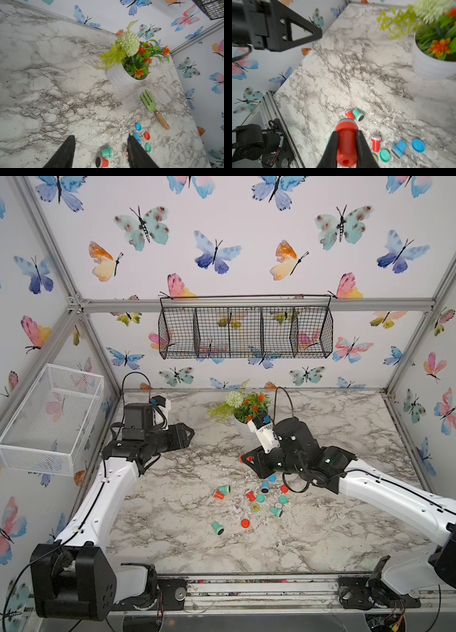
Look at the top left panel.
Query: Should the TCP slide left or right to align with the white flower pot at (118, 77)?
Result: It's right for the white flower pot at (118, 77).
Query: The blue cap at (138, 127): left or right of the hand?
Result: Hmm, right.
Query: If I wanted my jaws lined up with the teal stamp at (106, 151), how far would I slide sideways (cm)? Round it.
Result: My estimate is 2cm to the right.
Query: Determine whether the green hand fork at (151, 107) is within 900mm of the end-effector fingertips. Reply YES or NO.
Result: YES
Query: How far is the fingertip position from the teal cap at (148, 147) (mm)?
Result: Around 381mm to the teal cap at (148, 147).
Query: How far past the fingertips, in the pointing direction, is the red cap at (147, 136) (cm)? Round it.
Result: About 20cm.
